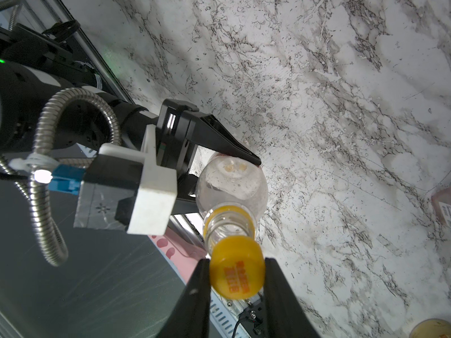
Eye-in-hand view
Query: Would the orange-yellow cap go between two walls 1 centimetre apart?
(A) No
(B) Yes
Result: A
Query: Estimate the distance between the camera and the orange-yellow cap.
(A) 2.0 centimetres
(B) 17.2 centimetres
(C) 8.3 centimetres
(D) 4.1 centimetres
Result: C
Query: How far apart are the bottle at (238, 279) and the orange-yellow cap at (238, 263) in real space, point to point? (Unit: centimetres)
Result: 0.7 centimetres
